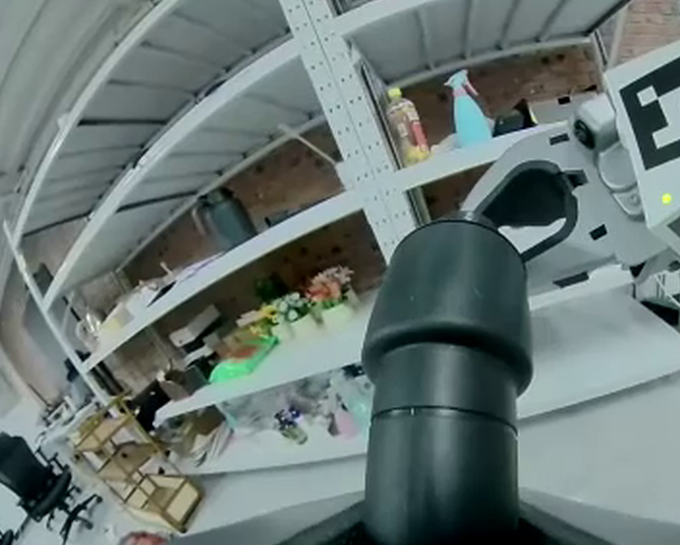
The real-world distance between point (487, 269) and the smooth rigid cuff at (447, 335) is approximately 30 mm.
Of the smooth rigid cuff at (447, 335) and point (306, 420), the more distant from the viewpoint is point (306, 420).
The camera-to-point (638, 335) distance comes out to 761 mm.
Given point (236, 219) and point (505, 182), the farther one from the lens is point (236, 219).
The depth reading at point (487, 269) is 96 mm.
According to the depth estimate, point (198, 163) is 1267 mm from the camera.
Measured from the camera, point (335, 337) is 1112 mm away.
